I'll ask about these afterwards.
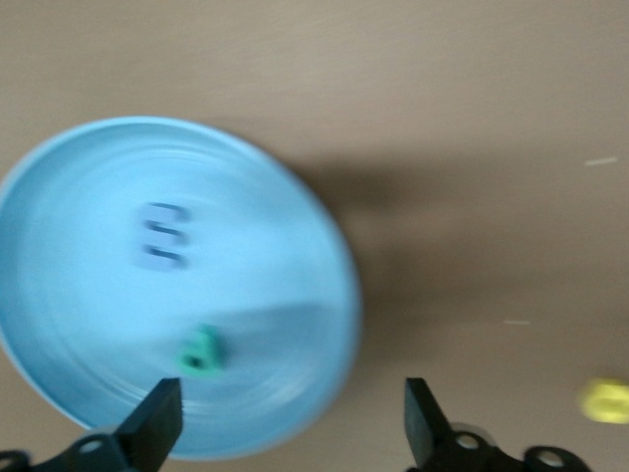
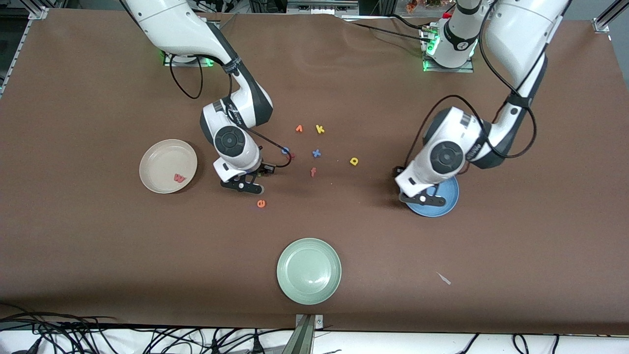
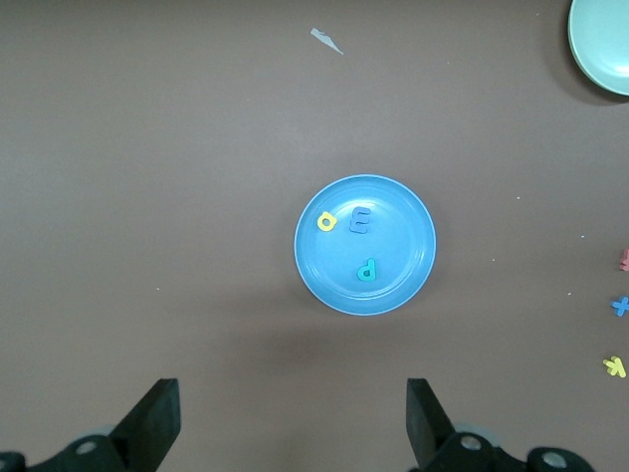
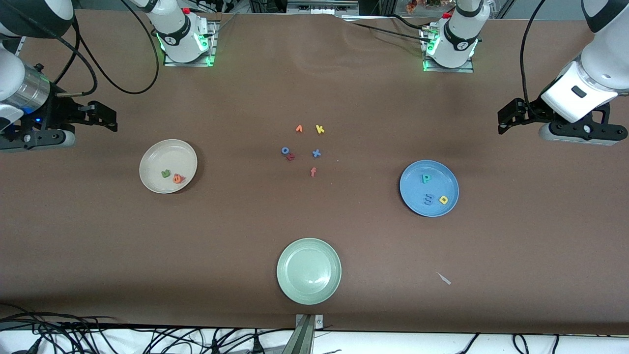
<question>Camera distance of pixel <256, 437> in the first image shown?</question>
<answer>The camera is 0.226 m from pixel <256, 437> in the first image shown.</answer>
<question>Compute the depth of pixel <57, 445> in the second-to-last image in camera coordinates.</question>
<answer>0.582 m or so.</answer>
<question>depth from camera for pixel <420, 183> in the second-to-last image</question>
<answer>I'd estimate 0.552 m.</answer>
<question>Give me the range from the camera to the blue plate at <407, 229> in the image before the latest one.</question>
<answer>I'd estimate 0.549 m.</answer>
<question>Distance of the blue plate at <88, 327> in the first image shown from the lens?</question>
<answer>Maybe 0.227 m.</answer>
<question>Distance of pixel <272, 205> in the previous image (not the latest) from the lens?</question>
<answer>Approximately 0.554 m.</answer>
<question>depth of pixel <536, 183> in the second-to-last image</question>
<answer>Somewhere near 0.553 m.</answer>
